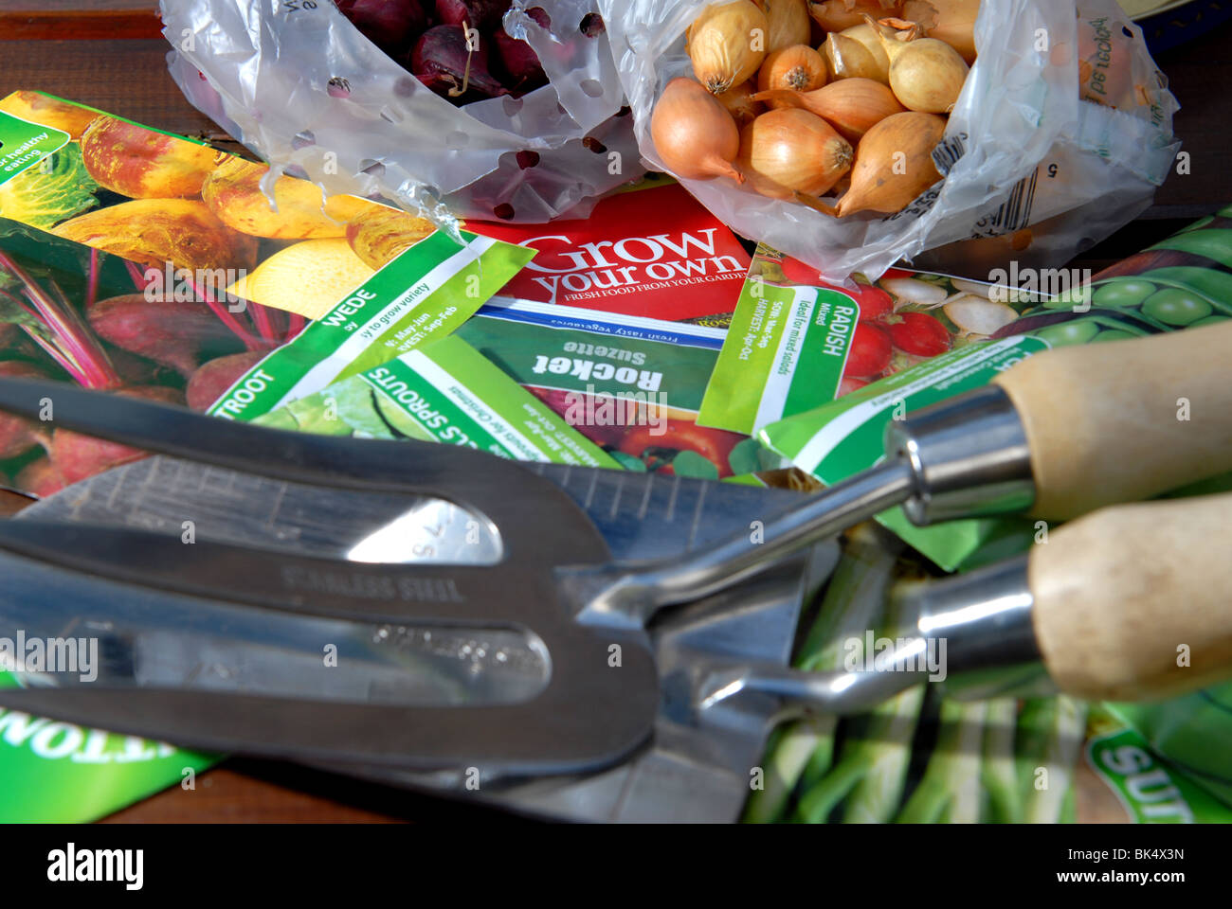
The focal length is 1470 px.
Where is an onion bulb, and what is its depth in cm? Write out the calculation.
Location: (842, 105)
Edge pixels: (752, 98), (904, 109)
Size in the image = sqrt((904 - 752)^2 + (109 - 98)^2) = 152 px
Real size: about 4.4 cm
Distance from the camera = focal length * real size / size in the image = 1470 * 4.4 / 152 = 42.6 cm
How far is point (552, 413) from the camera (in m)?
0.391
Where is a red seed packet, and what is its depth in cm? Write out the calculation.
Location: (633, 258)
Edge pixels: (468, 225), (750, 260)
Size in the image = sqrt((750 - 468)^2 + (260 - 225)^2) = 284 px
Real size: about 8.6 cm
Distance from the camera = focal length * real size / size in the image = 1470 * 8.6 / 284 = 44.5 cm
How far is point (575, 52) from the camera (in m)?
0.440
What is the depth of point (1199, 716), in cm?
30.9
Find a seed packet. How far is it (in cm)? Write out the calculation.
Location: (443, 409)
Edge pixels: (255, 418), (617, 466)
Size in the image = sqrt((617 - 255)^2 + (466 - 418)^2) = 365 px
Real size: about 9.7 cm
Distance from the camera = focal length * real size / size in the image = 1470 * 9.7 / 365 = 39.1 cm
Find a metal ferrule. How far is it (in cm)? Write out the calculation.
Location: (965, 457)
Edge pixels: (890, 457), (1030, 455)
Size in the image = sqrt((1030 - 890)^2 + (457 - 455)^2) = 140 px
Real size: about 3.0 cm
Distance from the camera = focal length * real size / size in the image = 1470 * 3.0 / 140 = 31.5 cm
